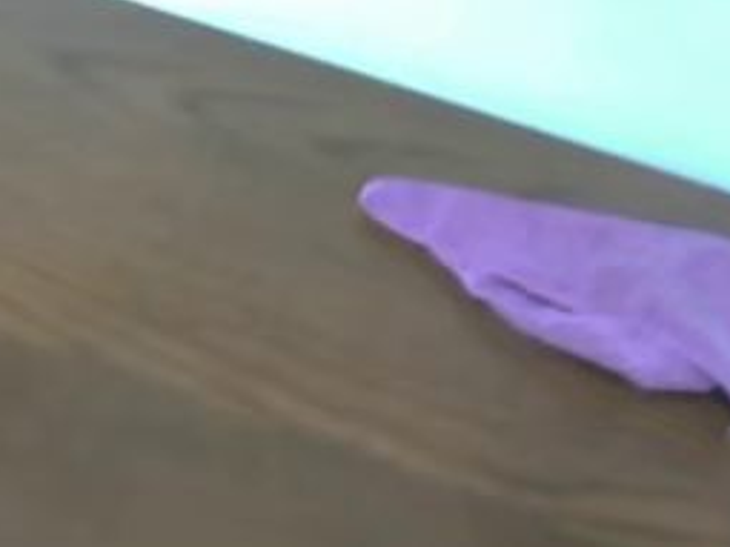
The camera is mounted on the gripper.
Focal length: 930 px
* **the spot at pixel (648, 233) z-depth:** 59.5 centimetres
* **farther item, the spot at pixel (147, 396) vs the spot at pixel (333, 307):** the spot at pixel (333, 307)
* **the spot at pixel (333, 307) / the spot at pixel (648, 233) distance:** 21.4 centimetres
